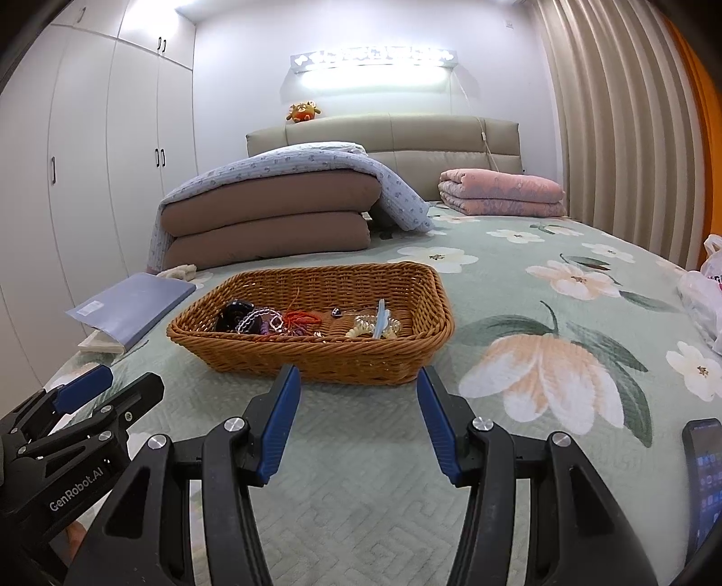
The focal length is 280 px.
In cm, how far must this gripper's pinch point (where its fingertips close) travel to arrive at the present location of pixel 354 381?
12.2

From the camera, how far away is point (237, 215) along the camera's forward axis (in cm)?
65.8

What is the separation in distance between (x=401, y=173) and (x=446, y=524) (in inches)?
69.30

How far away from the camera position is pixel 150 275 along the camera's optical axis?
20.28 inches

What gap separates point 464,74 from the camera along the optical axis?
56.18 inches

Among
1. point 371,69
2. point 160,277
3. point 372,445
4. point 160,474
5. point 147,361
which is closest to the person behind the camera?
point 160,474

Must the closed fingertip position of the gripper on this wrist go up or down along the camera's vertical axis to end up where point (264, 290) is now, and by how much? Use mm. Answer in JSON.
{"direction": "up", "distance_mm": 51}

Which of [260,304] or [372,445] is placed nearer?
[372,445]

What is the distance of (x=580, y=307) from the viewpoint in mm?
325

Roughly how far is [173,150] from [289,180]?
4.984 feet

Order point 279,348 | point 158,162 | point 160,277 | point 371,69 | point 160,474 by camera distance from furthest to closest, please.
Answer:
point 371,69, point 158,162, point 160,277, point 279,348, point 160,474

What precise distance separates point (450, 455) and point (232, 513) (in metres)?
0.064

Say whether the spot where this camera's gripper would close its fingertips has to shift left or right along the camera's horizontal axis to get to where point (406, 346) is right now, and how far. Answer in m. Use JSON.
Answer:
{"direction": "right", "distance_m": 0.032}

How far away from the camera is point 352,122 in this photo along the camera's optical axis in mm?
1487

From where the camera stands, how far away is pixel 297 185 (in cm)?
65.5

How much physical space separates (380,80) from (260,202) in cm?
161.0

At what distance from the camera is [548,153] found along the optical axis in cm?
161.5

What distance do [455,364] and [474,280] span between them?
24.1cm

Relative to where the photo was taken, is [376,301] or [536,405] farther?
[376,301]

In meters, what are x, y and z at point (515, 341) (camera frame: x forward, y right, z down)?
(0.279, 0.177, 0.047)

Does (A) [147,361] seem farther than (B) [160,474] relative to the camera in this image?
Yes

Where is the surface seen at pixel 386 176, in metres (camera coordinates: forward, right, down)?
(0.680, 0.069, -0.327)

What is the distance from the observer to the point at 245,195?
642mm

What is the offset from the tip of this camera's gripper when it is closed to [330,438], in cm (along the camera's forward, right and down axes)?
(6.6, -2.4, 7.1)

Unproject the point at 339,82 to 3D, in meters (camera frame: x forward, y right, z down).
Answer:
(1.510, -0.144, -1.545)

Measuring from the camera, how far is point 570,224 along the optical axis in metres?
0.977

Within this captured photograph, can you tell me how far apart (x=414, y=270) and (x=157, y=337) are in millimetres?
407
